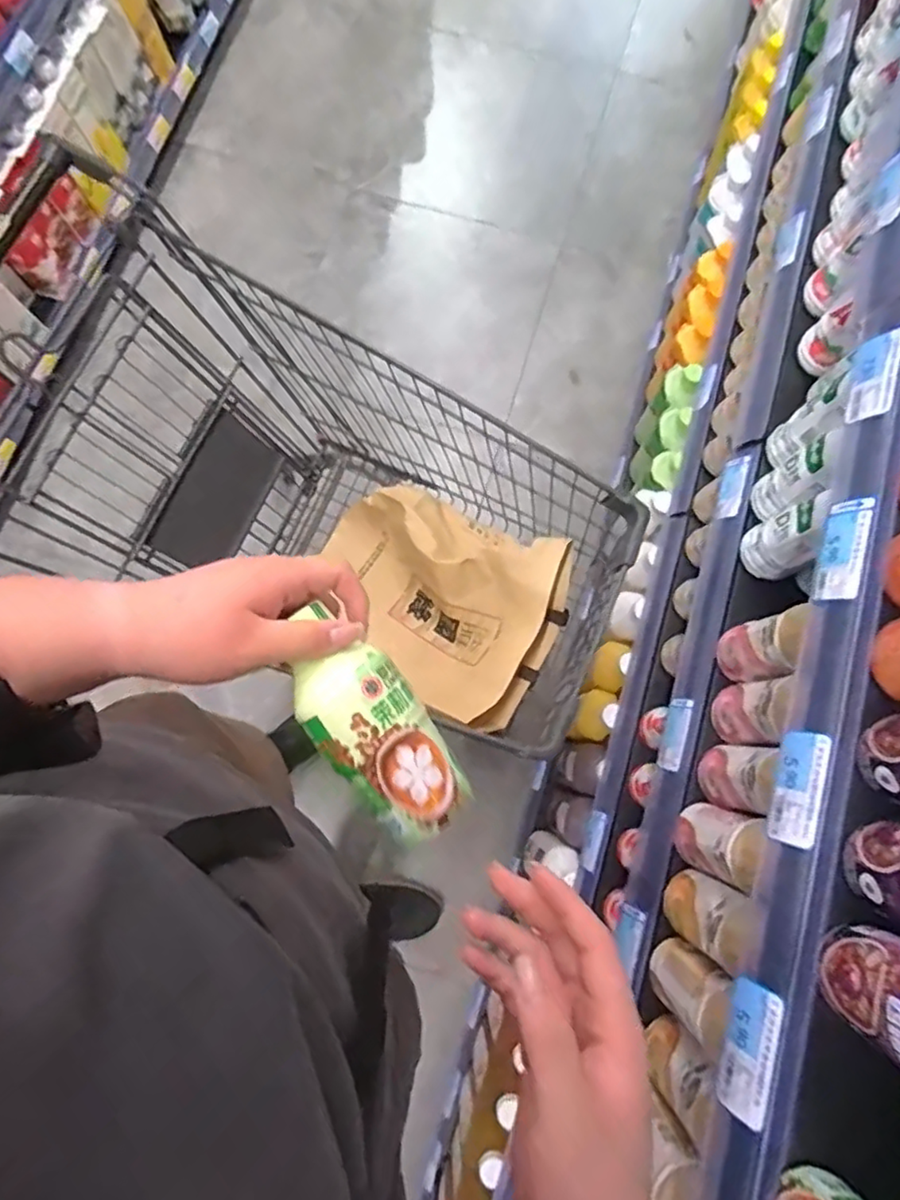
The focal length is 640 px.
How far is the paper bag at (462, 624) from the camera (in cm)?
98.5
